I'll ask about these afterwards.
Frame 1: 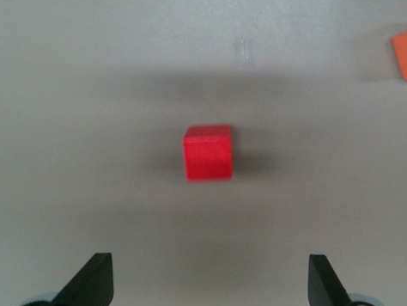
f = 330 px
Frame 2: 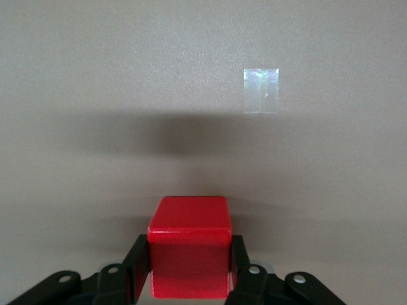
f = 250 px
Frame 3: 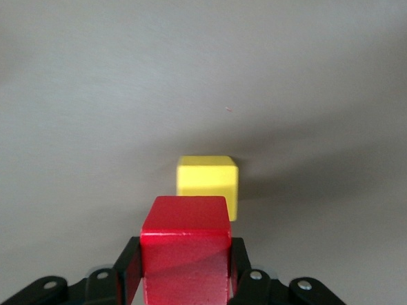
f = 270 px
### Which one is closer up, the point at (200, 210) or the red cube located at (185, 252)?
red cube located at (185, 252)

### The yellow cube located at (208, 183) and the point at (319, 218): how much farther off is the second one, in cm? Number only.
6.1

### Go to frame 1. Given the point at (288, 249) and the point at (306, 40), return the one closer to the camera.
point at (306, 40)

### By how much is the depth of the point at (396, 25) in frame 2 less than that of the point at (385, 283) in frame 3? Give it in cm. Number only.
15.2

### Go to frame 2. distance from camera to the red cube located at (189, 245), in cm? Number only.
14.3

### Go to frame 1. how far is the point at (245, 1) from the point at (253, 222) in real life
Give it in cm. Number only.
25.9

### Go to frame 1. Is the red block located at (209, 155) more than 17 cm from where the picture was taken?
yes

